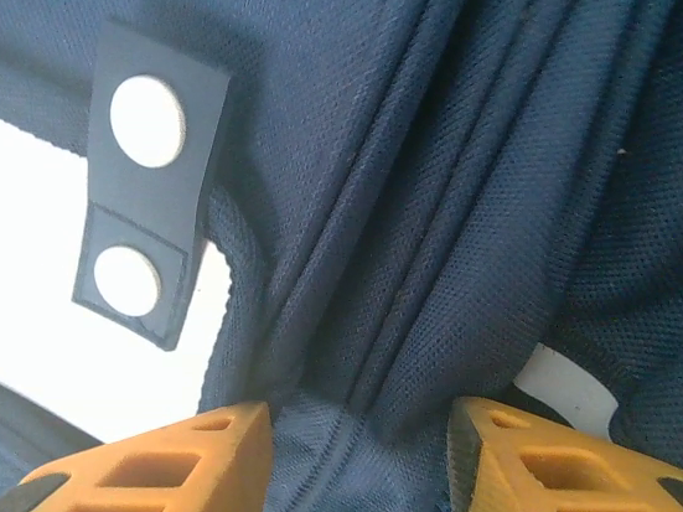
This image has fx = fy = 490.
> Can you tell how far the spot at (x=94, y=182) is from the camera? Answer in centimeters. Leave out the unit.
8.6
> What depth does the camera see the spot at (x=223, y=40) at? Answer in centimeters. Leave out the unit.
7.6
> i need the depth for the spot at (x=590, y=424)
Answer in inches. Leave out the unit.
3.4
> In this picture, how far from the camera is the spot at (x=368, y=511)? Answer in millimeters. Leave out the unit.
100
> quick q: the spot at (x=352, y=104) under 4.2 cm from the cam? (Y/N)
N
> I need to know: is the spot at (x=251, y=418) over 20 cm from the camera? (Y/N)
N
